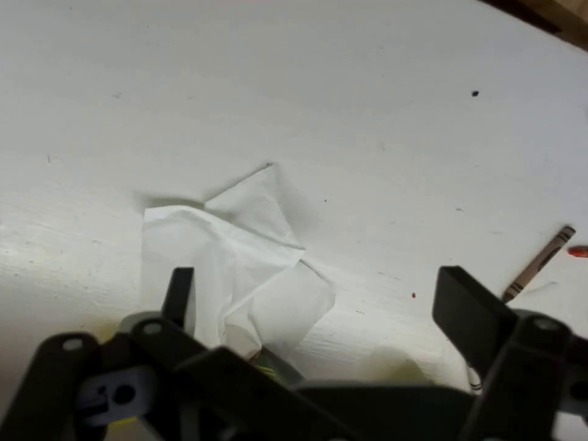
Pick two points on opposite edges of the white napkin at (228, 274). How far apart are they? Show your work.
Real size ≈ 12.6 cm
Opposite edges: (204, 204), (256, 352)
Size in pixels = √((256 − 204)² + (352 − 204)²) = 157 px
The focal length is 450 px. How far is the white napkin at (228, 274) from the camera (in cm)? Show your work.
Distance = focal length × real size ÷ size in pixels = 450 × 12.6 ÷ 157 = 36.1 cm
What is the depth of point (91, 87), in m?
0.312
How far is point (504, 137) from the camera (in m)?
0.365
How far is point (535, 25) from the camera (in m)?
0.367
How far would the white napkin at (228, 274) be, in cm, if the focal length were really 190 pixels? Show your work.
Distance = focal length × real size ÷ size in pixels = 190 × 12.6 ÷ 157 = 15.2 cm
